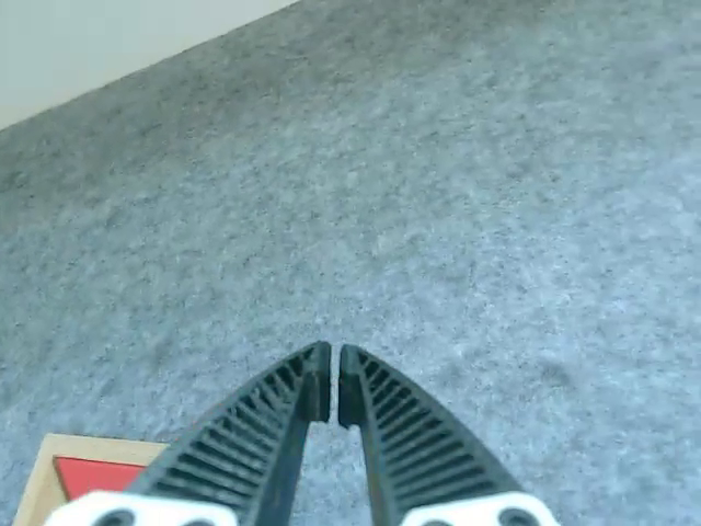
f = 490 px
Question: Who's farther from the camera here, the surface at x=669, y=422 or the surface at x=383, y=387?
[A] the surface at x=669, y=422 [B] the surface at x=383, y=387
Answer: A

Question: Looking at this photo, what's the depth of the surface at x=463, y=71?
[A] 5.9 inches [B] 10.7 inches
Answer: B

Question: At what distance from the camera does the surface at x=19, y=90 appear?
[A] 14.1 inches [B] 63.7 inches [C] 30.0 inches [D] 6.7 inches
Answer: A

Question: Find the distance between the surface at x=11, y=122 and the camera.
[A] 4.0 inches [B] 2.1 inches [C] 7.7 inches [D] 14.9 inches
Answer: D

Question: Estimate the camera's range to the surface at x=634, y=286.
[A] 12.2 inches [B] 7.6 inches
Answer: B

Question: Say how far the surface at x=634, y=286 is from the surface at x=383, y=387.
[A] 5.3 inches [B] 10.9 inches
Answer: A

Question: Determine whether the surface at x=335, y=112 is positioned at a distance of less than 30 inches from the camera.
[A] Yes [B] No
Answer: A

